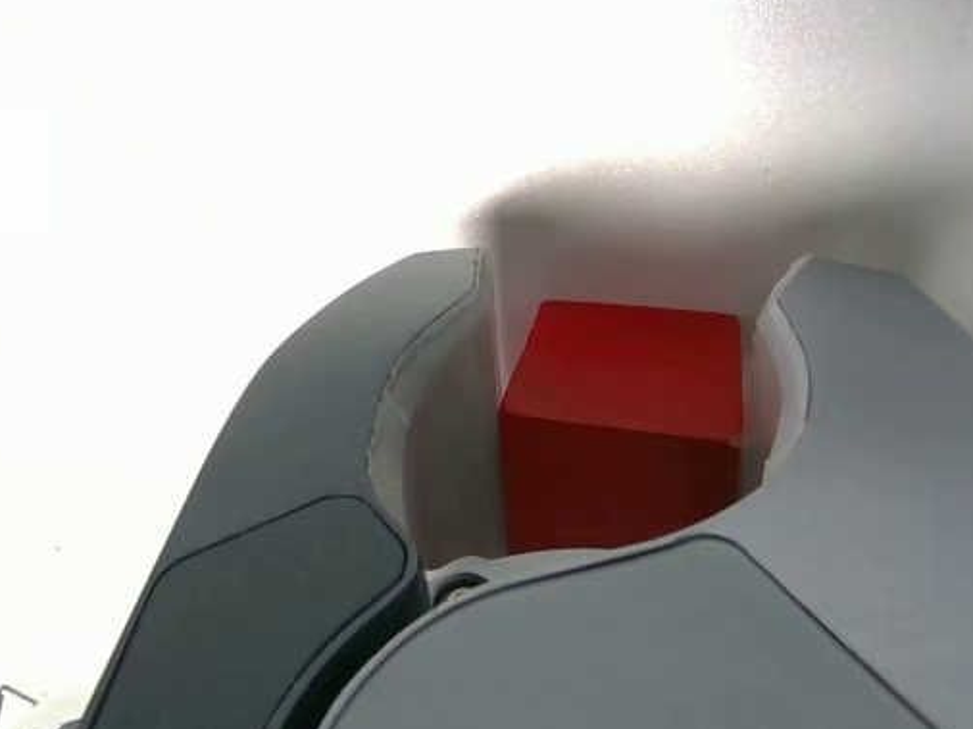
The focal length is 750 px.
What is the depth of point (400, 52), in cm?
13.8
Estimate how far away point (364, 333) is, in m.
0.10
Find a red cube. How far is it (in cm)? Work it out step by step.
Pixel: (620, 412)
Endpoints: (500, 427), (741, 427)
Size in the image = 741 − 500 = 241 px
True size ≈ 3.8 cm
Depth = focal length × true size / size in the image = 750 × 3.8 / 241 = 11.8 cm
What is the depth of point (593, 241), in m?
0.15
